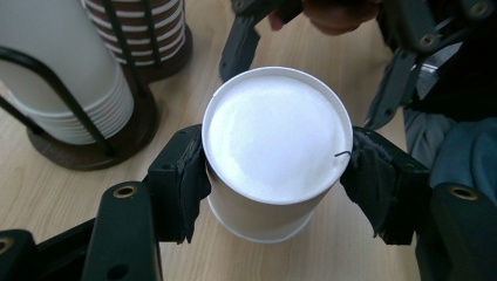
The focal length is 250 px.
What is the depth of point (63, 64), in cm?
15.1
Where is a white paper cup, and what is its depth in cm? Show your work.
Position in the image: (277, 129)
Edge pixels: (206, 154), (348, 154)
Size in pixels = 348 - 206 = 142 px
Actual size ≈ 4.8 cm
Distance = focal length × actual size / size in pixels = 250 × 4.8 / 142 = 8.5 cm
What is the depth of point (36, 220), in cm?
19.5
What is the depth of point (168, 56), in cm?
26.2
